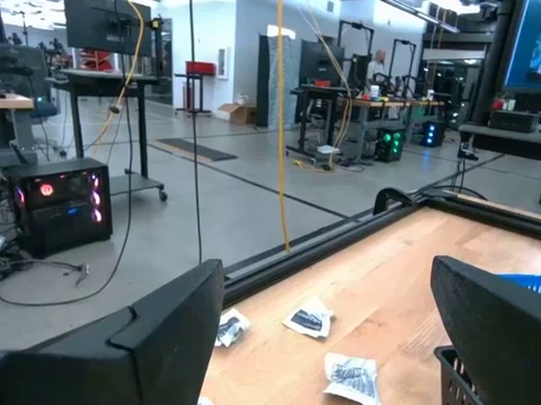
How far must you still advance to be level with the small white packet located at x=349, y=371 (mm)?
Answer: 147
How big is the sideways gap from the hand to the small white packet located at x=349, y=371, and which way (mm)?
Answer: right: 39
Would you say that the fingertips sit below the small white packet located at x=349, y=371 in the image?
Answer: no
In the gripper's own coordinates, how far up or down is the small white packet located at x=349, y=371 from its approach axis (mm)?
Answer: down: 183
